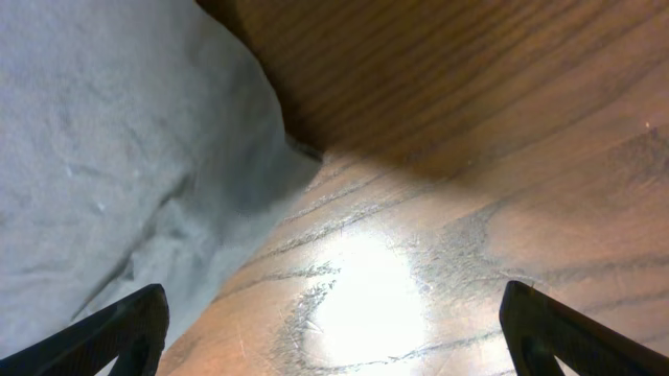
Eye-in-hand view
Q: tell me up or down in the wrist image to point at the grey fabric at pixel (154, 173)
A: up
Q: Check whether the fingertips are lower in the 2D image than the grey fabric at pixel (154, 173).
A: yes
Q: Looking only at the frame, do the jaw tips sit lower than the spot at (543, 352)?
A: no
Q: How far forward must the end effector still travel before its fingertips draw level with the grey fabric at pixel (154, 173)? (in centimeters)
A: 7.2
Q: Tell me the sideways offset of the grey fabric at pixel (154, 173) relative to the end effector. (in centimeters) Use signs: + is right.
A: -8.2
